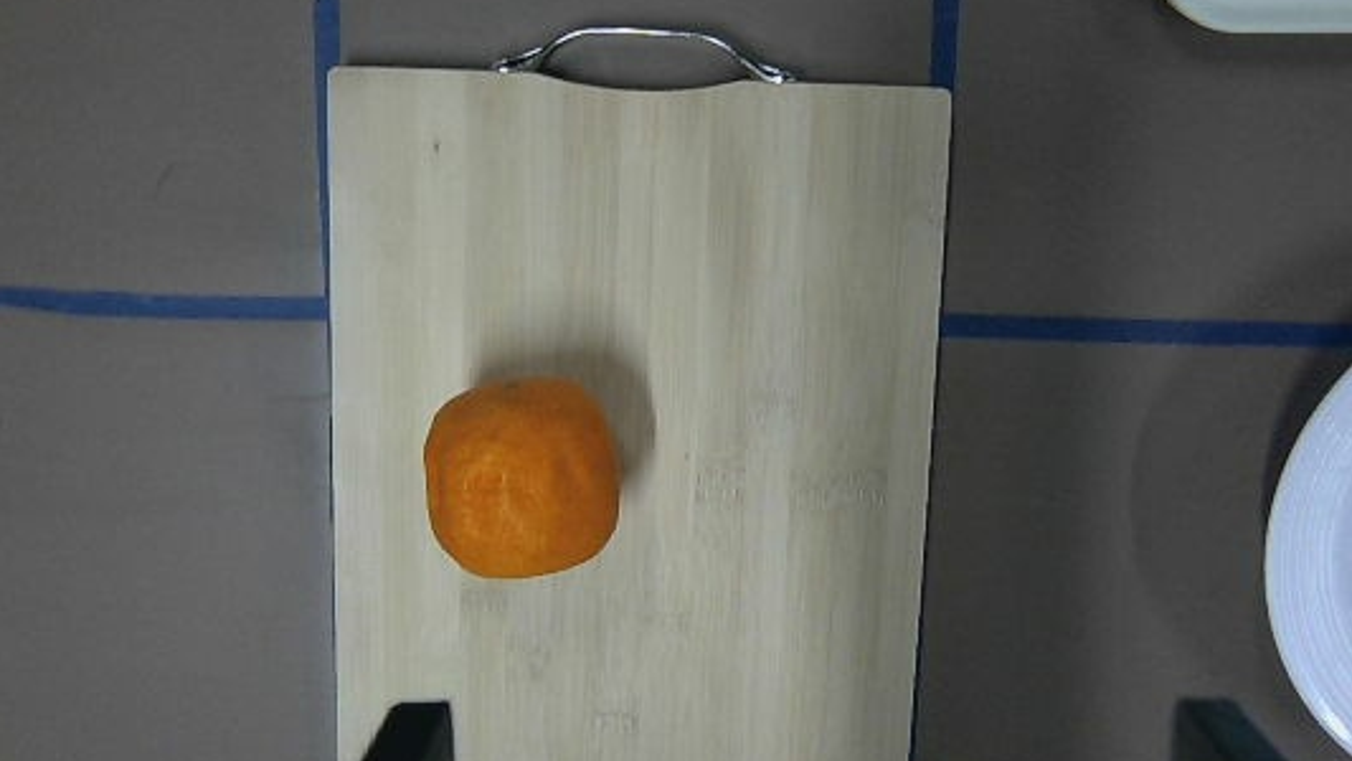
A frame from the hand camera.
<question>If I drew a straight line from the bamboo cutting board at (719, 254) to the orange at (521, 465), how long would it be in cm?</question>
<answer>From the bamboo cutting board at (719, 254) to the orange at (521, 465) it is 11.6 centimetres.</answer>
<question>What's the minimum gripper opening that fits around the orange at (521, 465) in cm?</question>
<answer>The physical width of the orange at (521, 465) comes out to 6.8 centimetres.</answer>
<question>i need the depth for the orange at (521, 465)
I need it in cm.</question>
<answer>The orange at (521, 465) lies at roughly 40.9 centimetres from the camera.</answer>
